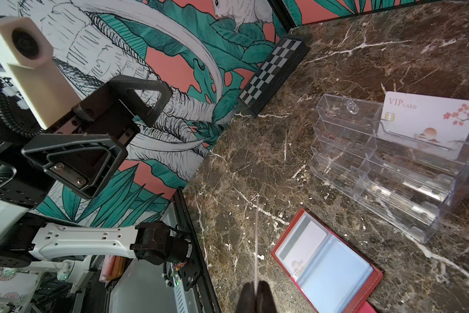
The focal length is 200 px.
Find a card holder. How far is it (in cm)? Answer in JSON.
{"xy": [336, 278], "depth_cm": 28.6}
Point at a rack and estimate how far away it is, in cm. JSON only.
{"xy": [401, 185], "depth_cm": 28.3}
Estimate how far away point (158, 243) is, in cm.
47.4
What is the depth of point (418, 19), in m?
0.373
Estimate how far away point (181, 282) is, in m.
0.542
